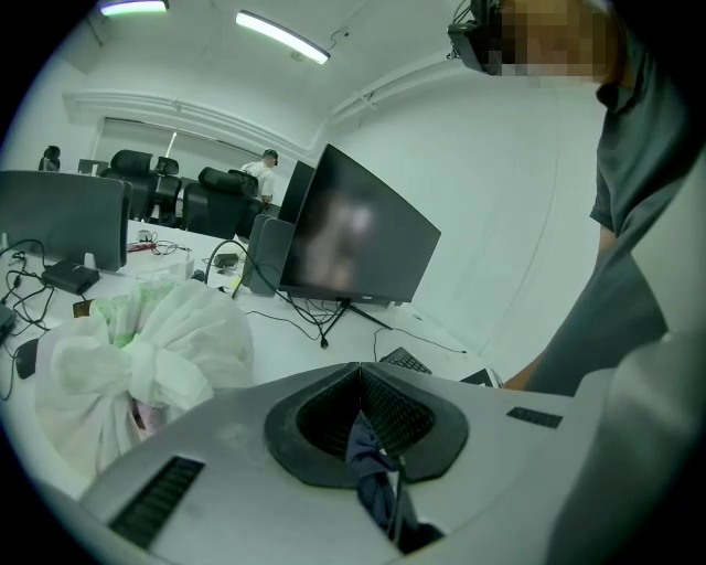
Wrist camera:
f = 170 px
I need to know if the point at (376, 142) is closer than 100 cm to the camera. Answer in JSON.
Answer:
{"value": false}
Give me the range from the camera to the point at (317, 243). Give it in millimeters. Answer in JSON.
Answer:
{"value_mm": 401}
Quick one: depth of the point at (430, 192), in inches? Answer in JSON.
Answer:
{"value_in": 46.7}
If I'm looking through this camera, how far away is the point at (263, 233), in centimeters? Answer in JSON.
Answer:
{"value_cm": 42.2}
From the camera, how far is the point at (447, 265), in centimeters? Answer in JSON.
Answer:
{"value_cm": 103.1}
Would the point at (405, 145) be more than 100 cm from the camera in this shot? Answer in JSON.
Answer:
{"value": true}
